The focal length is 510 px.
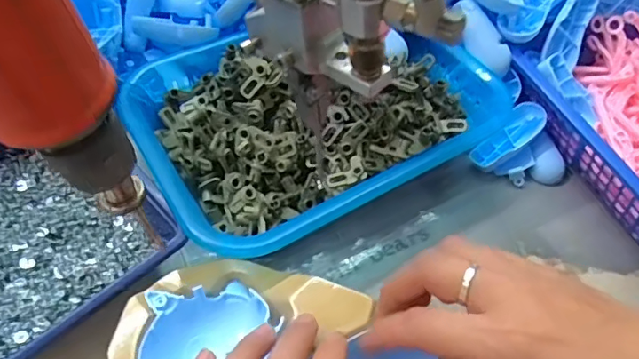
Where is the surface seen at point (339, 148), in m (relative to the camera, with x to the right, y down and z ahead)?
(0.014, -0.022, 0.361)

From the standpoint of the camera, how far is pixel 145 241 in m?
0.335

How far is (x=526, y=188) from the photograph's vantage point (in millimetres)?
403

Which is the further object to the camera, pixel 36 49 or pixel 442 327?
pixel 442 327

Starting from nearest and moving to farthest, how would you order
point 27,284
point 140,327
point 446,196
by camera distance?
1. point 140,327
2. point 27,284
3. point 446,196

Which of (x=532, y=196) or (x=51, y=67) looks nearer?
(x=51, y=67)

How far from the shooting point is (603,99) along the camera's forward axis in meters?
0.405

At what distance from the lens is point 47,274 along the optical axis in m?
0.328

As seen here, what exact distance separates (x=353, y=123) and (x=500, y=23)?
0.514 ft

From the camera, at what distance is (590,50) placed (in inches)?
17.55

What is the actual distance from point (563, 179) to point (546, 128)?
0.044 m

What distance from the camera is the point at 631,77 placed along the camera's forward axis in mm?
409

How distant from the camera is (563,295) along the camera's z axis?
0.222 meters

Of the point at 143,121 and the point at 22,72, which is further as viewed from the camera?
the point at 143,121

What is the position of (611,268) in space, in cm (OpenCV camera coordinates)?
(20.7, 6.3, 36.3)

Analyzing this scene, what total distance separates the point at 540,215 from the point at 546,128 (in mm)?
80

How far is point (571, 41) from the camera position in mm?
412

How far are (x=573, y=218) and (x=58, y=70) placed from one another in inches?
14.88

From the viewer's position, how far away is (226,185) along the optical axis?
34.7 cm

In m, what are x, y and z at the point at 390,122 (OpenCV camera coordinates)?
(0.049, -0.040, 0.354)

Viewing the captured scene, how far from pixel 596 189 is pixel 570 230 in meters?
0.042

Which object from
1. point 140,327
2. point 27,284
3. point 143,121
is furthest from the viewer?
point 143,121

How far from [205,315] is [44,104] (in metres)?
0.197
